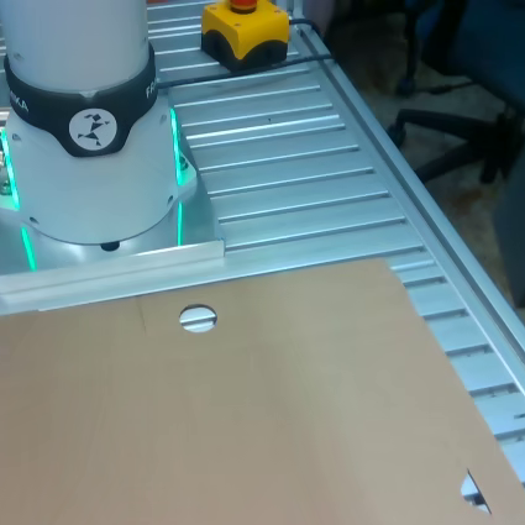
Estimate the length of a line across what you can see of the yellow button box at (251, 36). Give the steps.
Actual span ≈ 10.5 cm
Opposite edges: (201, 36), (288, 36)
Span in the image = 288 − 201 = 87 px
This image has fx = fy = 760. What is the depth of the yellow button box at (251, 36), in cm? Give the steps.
Depth = focal length × actual span ÷ span in the image = 760 × 10.5 ÷ 87 = 91.7 cm
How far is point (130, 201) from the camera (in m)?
0.630
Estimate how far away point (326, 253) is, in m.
0.693
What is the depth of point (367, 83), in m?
2.456
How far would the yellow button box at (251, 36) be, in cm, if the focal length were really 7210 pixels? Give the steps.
Depth = focal length × actual span ÷ span in the image = 7210 × 10.5 ÷ 87 = 870.2 cm
